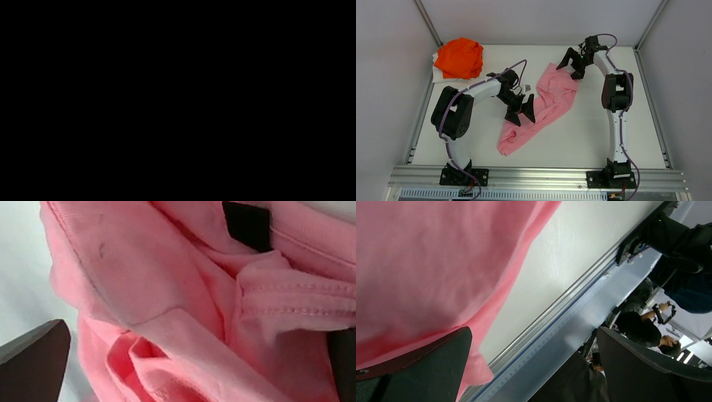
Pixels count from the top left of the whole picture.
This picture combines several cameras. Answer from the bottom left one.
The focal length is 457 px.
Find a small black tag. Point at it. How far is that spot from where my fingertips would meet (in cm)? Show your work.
Where the fingertips would meet: at (196, 330), depth ≈ 14.9 cm
Small black tag: at (246, 221), depth ≈ 14.5 cm
Ahead = object depth - fingertip depth = 14.5 - 14.9 = -0.4 cm
Right of the fingertips ≈ 1.6 cm
Down from the fingertips ≈ -3.5 cm
Distance = sqrt(ahead^2 + right^2 + down^2) = sqrt((-0.4)^2 + 1.6^2 + (-3.5)^2) = 3.9 cm
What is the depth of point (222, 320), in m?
0.150
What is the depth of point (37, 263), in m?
0.336
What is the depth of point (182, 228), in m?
0.160
